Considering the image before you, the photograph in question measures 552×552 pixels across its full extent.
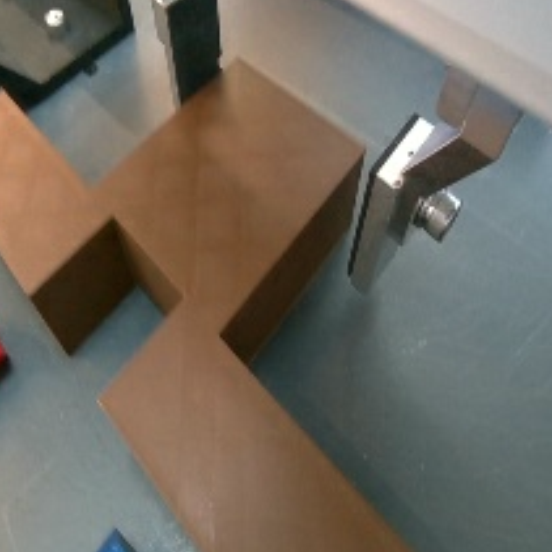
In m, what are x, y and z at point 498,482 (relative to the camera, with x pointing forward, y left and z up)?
(0.122, -0.064, -0.045)

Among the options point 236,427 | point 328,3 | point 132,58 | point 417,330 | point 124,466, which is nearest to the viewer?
point 236,427

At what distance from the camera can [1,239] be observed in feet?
0.391

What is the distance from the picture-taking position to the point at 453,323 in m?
0.144

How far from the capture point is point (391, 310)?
14.6 cm

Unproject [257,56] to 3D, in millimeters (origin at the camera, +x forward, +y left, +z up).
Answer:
(207, 9, 85)

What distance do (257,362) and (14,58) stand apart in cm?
17.2

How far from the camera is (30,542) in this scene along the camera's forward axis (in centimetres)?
11.2

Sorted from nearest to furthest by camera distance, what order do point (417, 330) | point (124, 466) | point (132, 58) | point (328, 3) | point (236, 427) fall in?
1. point (236, 427)
2. point (124, 466)
3. point (417, 330)
4. point (132, 58)
5. point (328, 3)

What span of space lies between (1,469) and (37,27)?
0.175 m

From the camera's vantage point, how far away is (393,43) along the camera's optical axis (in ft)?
0.697

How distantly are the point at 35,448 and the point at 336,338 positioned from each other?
0.100m

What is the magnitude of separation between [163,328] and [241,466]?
3.9 cm

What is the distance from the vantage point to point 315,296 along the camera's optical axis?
14.8 cm

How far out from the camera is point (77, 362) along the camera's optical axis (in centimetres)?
13.5

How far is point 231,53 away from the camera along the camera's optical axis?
208 mm

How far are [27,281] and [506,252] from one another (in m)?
0.164

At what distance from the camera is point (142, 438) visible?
9.7 cm

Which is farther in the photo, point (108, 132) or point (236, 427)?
point (108, 132)

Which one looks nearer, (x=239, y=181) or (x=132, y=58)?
(x=239, y=181)

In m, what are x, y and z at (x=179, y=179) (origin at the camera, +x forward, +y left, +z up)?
(0.136, 0.033, 0.025)

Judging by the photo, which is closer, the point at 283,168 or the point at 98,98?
the point at 283,168

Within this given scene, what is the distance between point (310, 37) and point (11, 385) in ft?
0.596
